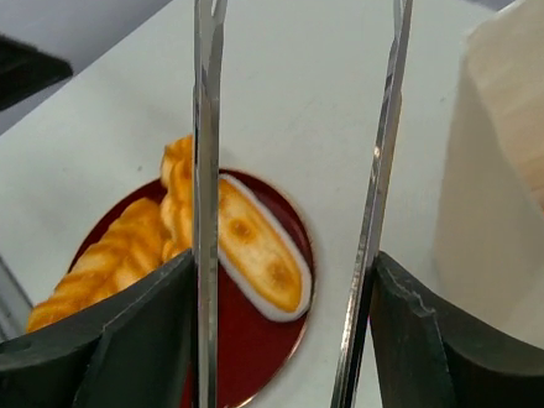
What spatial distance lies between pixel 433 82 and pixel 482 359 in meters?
0.607

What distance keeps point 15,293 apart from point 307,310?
38.7cm

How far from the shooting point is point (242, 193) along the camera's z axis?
559mm

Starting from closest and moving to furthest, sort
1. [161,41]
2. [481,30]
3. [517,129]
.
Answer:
[481,30]
[517,129]
[161,41]

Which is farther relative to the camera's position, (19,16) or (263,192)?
(19,16)

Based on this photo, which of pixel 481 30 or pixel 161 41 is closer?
pixel 481 30

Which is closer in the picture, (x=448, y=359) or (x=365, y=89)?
(x=448, y=359)

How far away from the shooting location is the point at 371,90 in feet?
2.093

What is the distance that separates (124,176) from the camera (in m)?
0.676

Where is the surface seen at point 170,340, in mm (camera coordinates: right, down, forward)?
(-24, 33, 117)

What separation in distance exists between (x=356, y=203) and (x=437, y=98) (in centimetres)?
18.0

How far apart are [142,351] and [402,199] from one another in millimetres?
483

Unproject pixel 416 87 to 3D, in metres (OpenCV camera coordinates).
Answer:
(0.189, -0.153, 0.622)

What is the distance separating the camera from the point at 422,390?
8.2cm

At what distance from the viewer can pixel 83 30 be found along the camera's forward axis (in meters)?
0.826

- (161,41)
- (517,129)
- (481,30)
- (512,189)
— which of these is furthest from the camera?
(161,41)

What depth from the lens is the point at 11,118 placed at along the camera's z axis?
2.698 ft

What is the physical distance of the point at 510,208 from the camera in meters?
0.221

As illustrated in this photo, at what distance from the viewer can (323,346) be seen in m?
0.490

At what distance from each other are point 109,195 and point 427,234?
416mm

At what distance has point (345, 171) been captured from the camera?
587 mm

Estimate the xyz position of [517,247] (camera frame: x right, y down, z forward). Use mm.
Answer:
(122, 22, 231)

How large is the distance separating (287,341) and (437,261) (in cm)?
17.5
